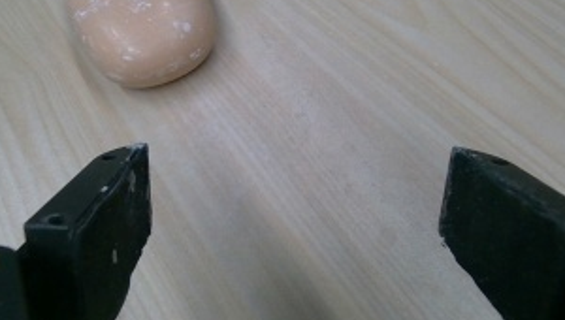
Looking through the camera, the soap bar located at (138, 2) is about 6 in away.
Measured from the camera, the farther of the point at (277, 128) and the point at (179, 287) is the point at (277, 128).
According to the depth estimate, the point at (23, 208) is 6 in from the camera.
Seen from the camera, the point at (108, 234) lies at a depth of 3 in.
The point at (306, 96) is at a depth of 7 in.
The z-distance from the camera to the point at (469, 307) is 5 in.
